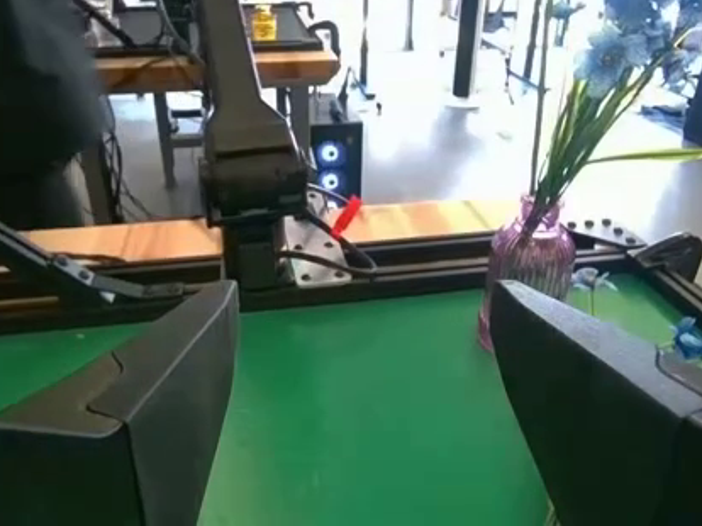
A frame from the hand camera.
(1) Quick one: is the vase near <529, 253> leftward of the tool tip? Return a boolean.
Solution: false
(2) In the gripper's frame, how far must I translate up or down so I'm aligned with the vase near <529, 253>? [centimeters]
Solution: You'd move 10.9 centimeters down.
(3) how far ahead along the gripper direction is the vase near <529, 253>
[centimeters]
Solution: Roughly 26.4 centimeters ahead of the tips.
